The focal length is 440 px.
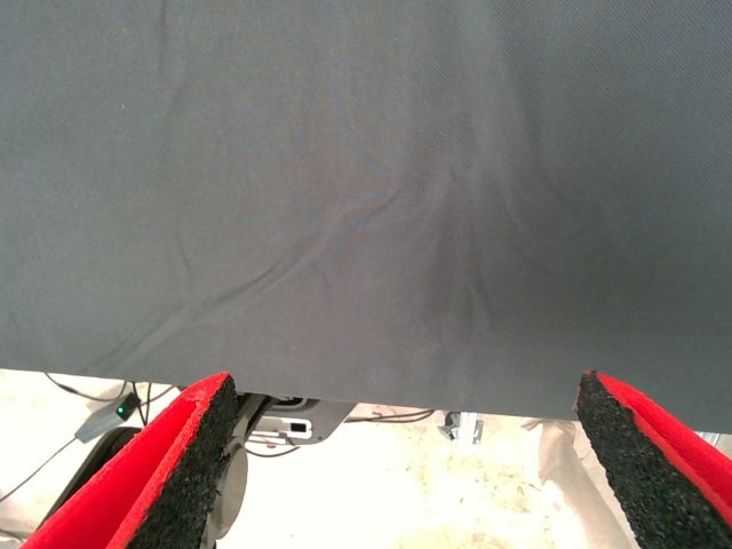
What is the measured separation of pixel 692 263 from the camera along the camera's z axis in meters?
0.22

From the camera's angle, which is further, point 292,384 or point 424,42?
point 292,384

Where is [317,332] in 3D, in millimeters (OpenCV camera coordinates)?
(-30, 29, 261)

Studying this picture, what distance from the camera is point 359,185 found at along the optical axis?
0.22m

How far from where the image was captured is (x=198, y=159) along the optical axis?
22.1 cm

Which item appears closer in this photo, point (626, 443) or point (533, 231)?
point (626, 443)

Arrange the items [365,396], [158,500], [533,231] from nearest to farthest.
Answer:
[158,500] < [533,231] < [365,396]

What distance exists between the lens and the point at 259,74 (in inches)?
7.94

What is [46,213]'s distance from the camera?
0.24m

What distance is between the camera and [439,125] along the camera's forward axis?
206 mm

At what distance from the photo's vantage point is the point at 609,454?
0.276ft

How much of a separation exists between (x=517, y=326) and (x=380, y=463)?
1565mm

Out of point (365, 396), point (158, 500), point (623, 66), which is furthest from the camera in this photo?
point (365, 396)

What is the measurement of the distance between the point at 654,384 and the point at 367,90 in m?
0.23

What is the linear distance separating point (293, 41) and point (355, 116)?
0.04m

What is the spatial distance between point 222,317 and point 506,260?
0.16 meters

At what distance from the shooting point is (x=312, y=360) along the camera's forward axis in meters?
0.27

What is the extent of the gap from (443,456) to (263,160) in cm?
160.9

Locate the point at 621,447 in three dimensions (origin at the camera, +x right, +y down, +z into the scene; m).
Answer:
(0.046, 0.030, 0.080)

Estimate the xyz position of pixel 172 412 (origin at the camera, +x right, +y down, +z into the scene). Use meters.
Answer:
(-0.035, 0.023, 0.077)

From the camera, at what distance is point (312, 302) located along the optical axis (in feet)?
0.83

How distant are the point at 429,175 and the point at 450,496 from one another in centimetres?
176.9

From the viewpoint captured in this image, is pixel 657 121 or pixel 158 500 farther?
pixel 657 121
